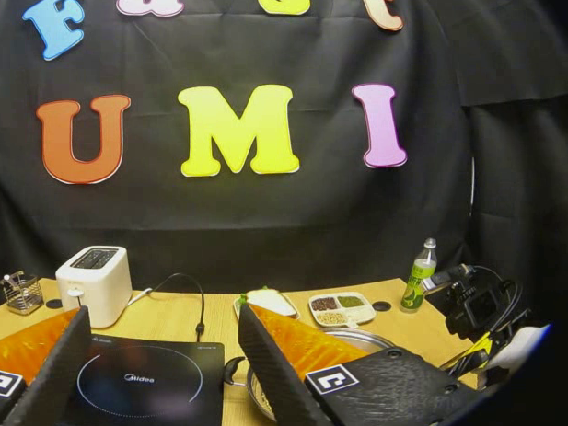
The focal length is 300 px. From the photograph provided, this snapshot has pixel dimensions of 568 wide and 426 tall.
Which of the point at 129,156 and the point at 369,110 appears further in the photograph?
the point at 369,110

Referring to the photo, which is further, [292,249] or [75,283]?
[292,249]

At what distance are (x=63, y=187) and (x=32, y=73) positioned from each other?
0.46 meters

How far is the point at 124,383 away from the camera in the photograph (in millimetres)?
333

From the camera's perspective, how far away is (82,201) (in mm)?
700

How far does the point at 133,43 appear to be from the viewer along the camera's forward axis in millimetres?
649

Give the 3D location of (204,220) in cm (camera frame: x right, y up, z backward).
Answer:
(-22.1, -2.5, -80.7)

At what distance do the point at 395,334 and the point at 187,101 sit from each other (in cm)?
86.5

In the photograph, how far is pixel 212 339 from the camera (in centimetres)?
57.4

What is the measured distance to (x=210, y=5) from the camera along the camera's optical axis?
0.68 m

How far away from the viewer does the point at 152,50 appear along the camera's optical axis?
67.1cm

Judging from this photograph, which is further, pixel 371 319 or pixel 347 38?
pixel 347 38

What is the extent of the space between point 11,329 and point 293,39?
117.5 centimetres

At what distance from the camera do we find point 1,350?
6.2 centimetres

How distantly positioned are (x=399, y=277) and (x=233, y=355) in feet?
2.20

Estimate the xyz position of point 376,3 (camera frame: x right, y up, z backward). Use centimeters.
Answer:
(44.3, 80.4, -78.4)

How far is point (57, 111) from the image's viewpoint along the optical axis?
0.62m

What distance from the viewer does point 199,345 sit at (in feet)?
1.57

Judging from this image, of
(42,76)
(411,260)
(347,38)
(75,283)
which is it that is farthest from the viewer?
(411,260)

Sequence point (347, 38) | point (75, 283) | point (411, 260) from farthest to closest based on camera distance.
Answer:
1. point (411, 260)
2. point (347, 38)
3. point (75, 283)

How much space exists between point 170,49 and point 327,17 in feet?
1.78

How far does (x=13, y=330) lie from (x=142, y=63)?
88.9cm

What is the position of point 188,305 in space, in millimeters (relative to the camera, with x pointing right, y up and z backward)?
(-229, -276, -704)
